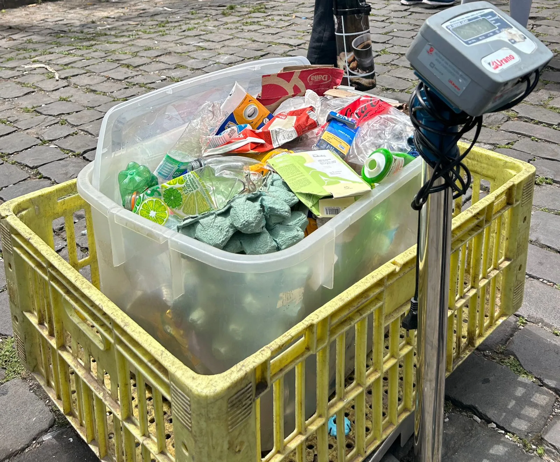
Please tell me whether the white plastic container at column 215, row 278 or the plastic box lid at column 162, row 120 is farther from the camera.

The plastic box lid

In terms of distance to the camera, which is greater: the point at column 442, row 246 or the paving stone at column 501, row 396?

The paving stone at column 501, row 396

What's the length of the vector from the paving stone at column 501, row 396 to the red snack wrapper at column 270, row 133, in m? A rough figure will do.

~0.6 m

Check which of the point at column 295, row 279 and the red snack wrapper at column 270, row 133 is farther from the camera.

The red snack wrapper at column 270, row 133

